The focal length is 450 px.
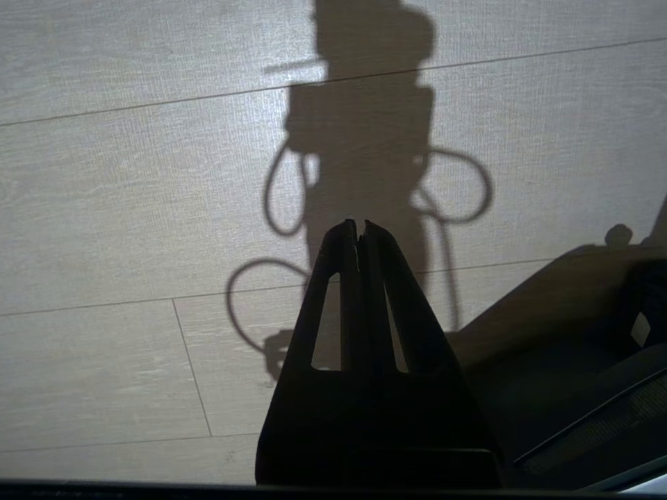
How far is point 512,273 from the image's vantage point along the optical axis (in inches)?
18.57

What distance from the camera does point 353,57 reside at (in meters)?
0.39

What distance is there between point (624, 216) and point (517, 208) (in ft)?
0.35

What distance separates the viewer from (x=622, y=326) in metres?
0.45

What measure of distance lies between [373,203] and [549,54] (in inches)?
7.78

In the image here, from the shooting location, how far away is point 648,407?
0.28 metres

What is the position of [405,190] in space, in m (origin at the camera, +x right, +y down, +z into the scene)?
(0.068, -0.057, 0.438)

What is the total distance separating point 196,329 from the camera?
0.49m

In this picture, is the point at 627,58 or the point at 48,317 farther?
the point at 48,317

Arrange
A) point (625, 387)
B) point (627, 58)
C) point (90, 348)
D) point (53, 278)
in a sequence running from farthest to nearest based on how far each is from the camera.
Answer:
point (90, 348)
point (53, 278)
point (627, 58)
point (625, 387)

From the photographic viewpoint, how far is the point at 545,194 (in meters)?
0.44

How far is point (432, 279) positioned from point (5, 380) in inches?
20.10

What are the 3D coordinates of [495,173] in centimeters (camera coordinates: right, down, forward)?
(15.2, -7.2, 43.3)

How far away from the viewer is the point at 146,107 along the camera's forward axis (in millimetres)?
406

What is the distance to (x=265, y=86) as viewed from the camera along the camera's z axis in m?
0.40

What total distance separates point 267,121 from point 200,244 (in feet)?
0.46

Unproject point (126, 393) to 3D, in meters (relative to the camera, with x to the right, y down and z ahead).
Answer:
(-0.247, 0.170, 0.526)

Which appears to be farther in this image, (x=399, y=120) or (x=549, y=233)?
(x=549, y=233)

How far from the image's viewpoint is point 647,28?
0.39 meters

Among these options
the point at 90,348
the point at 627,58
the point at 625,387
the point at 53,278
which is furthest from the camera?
the point at 90,348

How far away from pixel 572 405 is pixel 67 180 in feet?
1.56

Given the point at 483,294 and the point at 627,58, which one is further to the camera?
the point at 483,294

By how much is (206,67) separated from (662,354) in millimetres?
411
